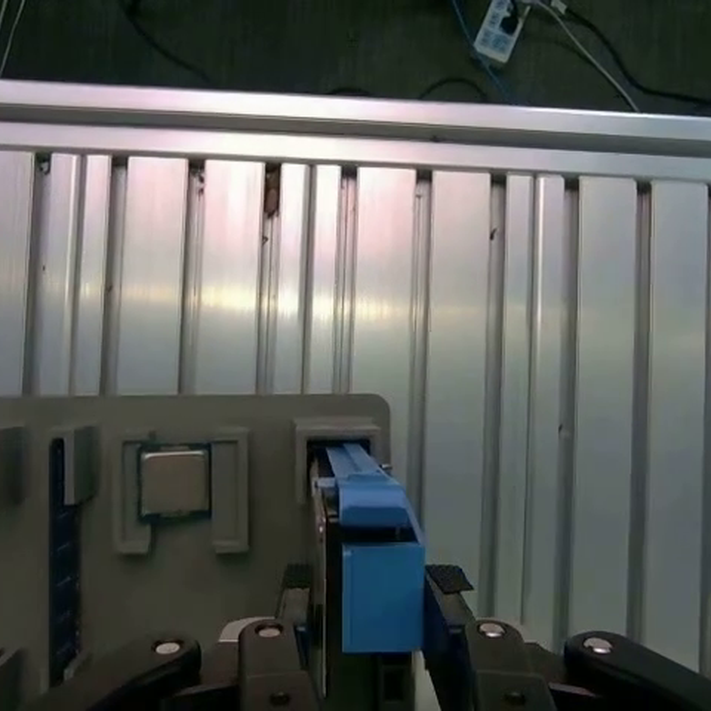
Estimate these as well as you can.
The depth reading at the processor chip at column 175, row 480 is 28.3 cm.
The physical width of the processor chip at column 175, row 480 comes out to 3.2 cm.
